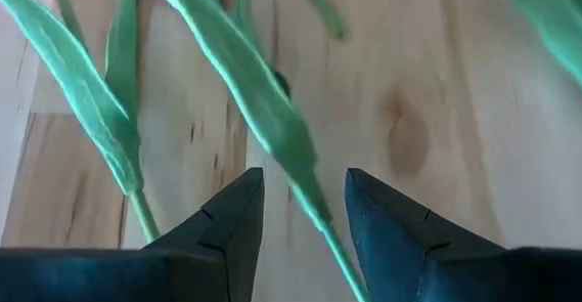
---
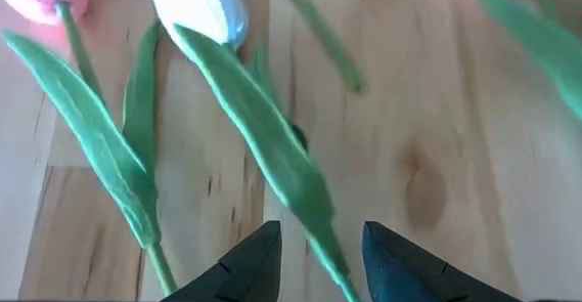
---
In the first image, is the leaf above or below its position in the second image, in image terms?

above

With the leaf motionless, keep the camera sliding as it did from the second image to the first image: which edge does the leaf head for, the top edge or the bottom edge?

the top edge

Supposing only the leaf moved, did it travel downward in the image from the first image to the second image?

yes

